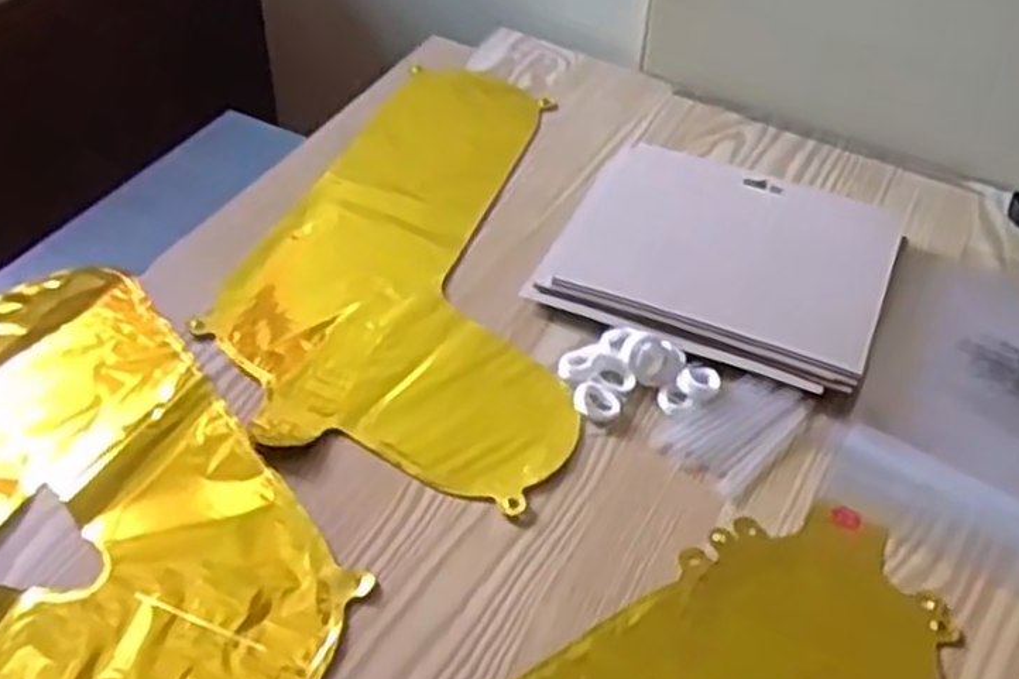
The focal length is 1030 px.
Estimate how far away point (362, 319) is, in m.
0.69
